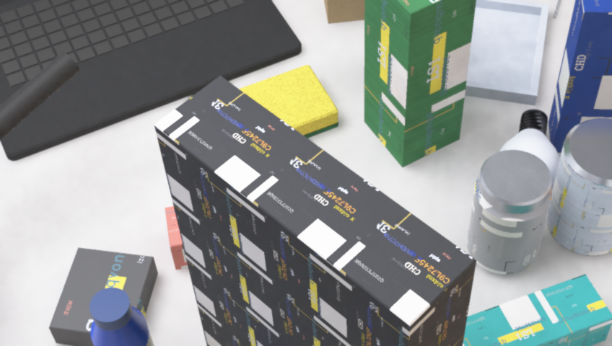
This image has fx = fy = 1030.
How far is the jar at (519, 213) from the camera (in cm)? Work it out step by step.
Actual size ≈ 6.1 cm
Edges: (472, 204), (545, 219)
Size in pixels = sqrt((545 - 472)^2 + (219 - 204)^2) = 75 px
Distance = focal length * actual size / size in pixels = 1030 * 6.1 / 75 = 83.8 cm
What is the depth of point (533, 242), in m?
0.881
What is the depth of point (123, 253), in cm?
91.2
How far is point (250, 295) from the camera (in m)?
0.703
